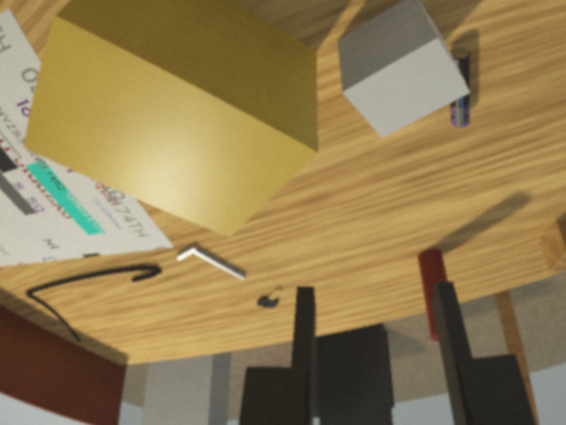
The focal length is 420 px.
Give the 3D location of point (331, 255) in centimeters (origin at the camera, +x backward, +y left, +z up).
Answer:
(-32.1, -3.8, -3.4)

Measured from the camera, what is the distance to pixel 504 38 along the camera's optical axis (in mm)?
167

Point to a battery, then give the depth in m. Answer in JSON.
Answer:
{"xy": [461, 105], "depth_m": 0.189}

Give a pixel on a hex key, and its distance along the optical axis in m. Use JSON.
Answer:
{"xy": [211, 259], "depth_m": 0.324}

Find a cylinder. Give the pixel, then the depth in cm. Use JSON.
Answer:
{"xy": [429, 276], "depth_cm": 29.7}

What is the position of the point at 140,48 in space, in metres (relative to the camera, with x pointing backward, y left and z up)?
(-0.116, 0.044, 0.049)

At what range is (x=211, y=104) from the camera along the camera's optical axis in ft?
0.417

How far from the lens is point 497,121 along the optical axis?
0.680ft

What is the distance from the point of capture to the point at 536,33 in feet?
0.529

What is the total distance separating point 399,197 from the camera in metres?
0.263

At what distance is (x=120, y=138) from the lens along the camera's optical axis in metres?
0.139

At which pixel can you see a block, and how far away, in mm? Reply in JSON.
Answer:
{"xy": [398, 68], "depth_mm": 142}

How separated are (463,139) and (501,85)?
4.1cm

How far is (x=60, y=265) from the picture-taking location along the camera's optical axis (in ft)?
1.174

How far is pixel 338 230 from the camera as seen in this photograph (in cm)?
29.4
